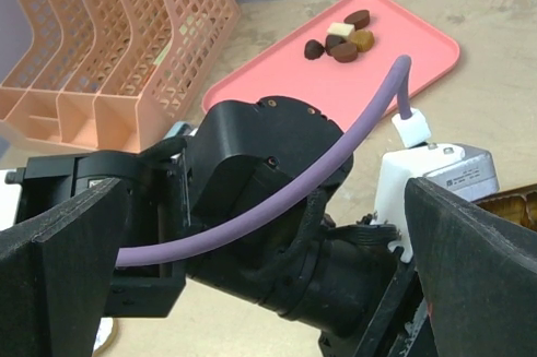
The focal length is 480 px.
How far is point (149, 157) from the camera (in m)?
0.273
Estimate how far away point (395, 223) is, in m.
0.279
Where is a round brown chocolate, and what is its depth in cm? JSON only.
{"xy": [358, 19], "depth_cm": 66.2}
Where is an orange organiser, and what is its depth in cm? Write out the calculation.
Location: (111, 40)
Endpoints: (22, 8), (238, 14)
Apparent size = sqrt((238 - 22)**2 + (14 - 8)**2) = 216 px
True size ~ 36.6 cm
Depth = focal length * true size / apparent size = 480 * 36.6 / 216 = 81.3 cm
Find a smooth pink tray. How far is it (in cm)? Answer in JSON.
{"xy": [336, 86], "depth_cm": 62.0}
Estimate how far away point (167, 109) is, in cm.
66.6
